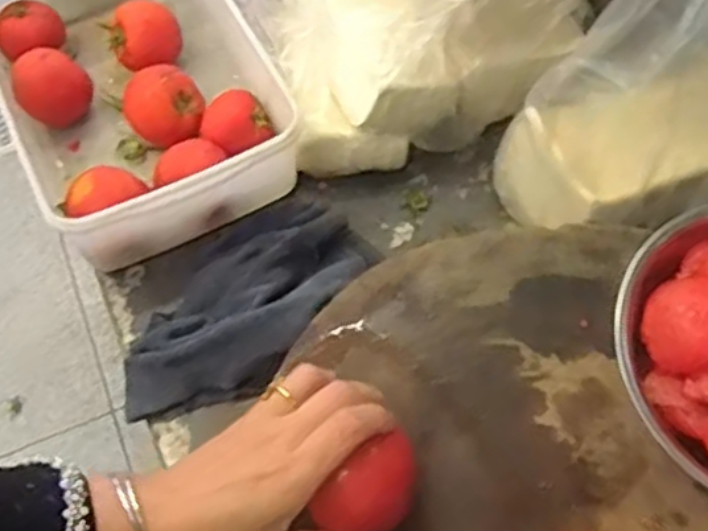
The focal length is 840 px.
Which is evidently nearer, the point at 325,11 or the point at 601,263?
the point at 601,263

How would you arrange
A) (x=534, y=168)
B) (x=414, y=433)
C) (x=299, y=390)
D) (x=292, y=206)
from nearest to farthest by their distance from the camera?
1. (x=299, y=390)
2. (x=414, y=433)
3. (x=534, y=168)
4. (x=292, y=206)

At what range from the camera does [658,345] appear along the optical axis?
0.49 metres

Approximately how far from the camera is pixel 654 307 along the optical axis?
0.49 meters

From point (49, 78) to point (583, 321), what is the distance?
45.0cm

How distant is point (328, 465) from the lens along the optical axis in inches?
16.56

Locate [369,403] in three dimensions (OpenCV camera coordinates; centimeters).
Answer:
(0.8, 7.2, 44.9)

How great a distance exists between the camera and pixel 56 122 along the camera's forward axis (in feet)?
2.28

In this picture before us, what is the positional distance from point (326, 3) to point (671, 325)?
34.7 cm

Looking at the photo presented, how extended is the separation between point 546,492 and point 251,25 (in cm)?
41.3

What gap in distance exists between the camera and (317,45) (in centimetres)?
63.9

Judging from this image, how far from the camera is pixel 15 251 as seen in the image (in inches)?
58.94

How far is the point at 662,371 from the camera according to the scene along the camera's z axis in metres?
0.49

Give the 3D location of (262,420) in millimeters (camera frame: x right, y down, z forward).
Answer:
(-49, 82, 448)

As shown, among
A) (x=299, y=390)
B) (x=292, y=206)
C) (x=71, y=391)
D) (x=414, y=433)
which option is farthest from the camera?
(x=71, y=391)

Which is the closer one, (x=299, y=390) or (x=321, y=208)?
(x=299, y=390)

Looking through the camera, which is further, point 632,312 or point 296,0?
point 296,0

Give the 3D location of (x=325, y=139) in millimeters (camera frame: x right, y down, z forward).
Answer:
(-22, -99, 651)

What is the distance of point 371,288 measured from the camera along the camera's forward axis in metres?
0.55

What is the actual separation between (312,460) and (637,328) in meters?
0.21

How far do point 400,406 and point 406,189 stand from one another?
0.23 m

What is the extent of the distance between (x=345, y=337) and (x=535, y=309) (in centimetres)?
12.3

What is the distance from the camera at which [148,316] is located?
0.63m
